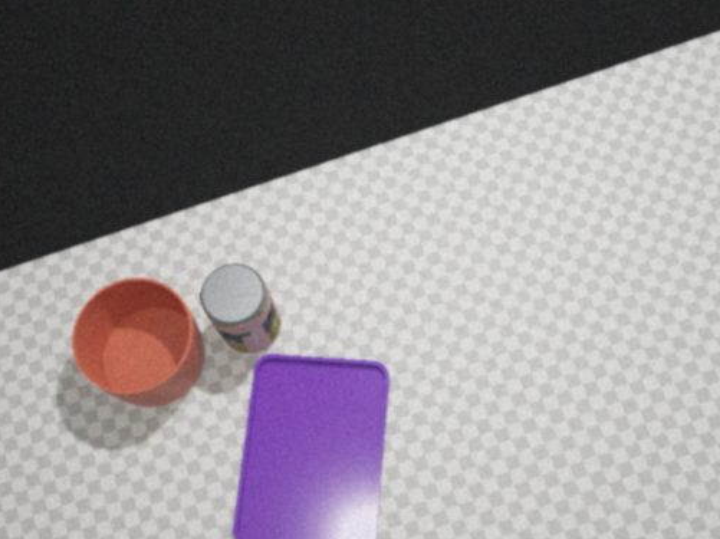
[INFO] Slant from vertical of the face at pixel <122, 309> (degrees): 6
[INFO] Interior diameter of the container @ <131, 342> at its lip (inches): 5
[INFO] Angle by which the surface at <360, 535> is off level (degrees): 0
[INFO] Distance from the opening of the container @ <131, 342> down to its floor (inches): 3
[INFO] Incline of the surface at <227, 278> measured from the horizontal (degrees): 0
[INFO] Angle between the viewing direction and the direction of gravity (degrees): 23
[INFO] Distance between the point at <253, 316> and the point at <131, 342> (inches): 8
